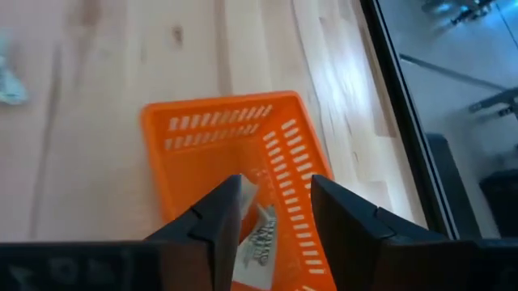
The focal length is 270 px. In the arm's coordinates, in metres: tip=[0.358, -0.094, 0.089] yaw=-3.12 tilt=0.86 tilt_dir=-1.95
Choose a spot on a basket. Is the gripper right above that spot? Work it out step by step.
Basket: pixel (216, 137)
Spot straight below the gripper: (214, 219)
Error right in the image ≈ -0.007 m
Error up in the image ≈ 0.057 m
Image right, in the arm's axes = (cos(yaw), sin(yaw)) = (cos(-3.12), sin(-3.12)) = (-1.000, -0.022)
Image up, in the arm's axes = (-sin(yaw), cos(yaw)) = (0.022, -1.000)
Move = error right * image right + error up * image up = -0.007 * (-1.000, -0.022) + 0.057 * (0.022, -1.000) = (0.008, -0.057) m
New position = tip + move = (0.358, -0.094) + (0.008, -0.057) = (0.366, -0.151) m
Distance to move = sqrt(0.008^2 + (-0.057)^2) = 0.058 m
Lined up (within 0.02 m)? 0.058 >= 0.02, so no
